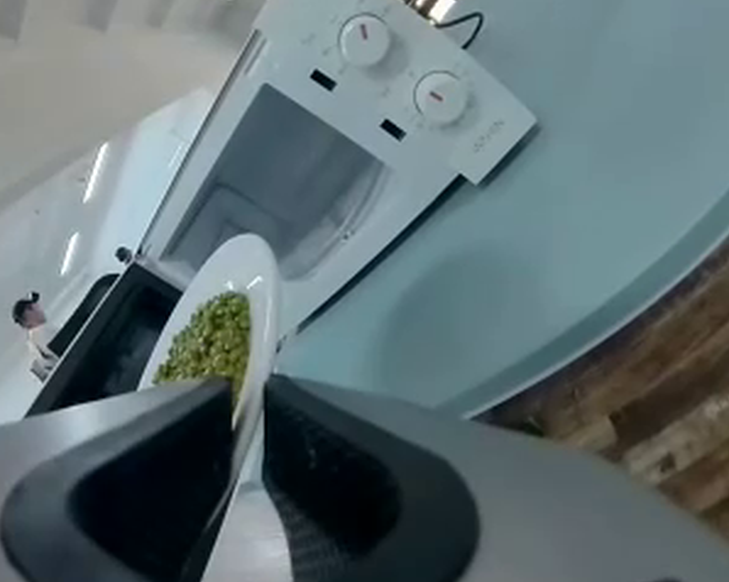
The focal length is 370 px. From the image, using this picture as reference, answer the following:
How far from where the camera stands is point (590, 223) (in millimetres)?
243

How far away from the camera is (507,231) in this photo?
30.8cm

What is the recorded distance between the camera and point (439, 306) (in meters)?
0.34

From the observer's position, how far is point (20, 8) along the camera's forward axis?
163.5cm

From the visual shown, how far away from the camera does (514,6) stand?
17.64 inches

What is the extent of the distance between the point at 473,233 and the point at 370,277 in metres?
0.15

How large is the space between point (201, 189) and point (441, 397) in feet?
1.03

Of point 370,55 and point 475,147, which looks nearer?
point 370,55

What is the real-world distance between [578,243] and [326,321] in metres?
0.32

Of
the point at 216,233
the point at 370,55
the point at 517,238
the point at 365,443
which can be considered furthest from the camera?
the point at 216,233

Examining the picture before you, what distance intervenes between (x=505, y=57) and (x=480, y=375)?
15.32 inches

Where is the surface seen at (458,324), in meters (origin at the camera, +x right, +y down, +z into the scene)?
(0.074, 0.026, 0.307)

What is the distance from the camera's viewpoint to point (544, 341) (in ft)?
0.78

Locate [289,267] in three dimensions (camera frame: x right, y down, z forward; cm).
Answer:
(-10.8, -3.2, 54.2)

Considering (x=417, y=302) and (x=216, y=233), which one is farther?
(x=216, y=233)

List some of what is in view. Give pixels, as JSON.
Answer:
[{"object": "peas", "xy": [209, 336]}]

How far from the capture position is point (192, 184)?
13.99 inches

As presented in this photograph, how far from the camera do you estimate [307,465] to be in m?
0.10
